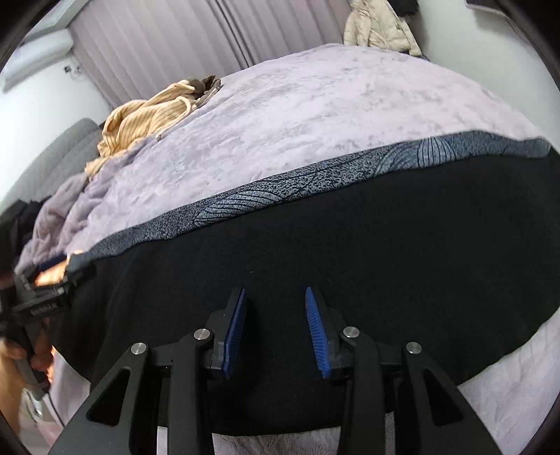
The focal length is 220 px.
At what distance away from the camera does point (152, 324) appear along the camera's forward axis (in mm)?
137

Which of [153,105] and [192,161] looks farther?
[153,105]

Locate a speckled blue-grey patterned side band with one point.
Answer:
(315, 174)

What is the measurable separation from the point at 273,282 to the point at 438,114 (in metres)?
0.266

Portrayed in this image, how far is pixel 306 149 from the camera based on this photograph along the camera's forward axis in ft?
0.685

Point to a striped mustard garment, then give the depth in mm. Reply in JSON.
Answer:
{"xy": [147, 116], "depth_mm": 660}

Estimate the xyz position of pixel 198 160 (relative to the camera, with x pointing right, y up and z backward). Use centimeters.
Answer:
(-11.7, 12.2, -30.8)

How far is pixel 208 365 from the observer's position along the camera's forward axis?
6.4 cm

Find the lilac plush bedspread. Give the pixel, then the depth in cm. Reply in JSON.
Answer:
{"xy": [333, 104], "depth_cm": 26.0}

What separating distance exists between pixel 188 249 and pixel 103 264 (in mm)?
166

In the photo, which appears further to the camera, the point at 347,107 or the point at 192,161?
the point at 192,161

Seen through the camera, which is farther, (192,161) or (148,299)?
(192,161)

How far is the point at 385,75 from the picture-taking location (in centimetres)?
27.7

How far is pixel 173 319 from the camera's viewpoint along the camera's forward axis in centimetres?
13.4

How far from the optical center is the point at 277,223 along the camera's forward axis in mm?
147

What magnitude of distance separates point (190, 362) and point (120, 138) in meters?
1.027

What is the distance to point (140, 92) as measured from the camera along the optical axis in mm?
1368

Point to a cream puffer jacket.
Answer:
(381, 27)

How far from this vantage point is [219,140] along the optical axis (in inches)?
12.61

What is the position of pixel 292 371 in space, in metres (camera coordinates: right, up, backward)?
(0.009, -0.064, -0.089)

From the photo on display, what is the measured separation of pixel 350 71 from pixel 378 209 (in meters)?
0.476
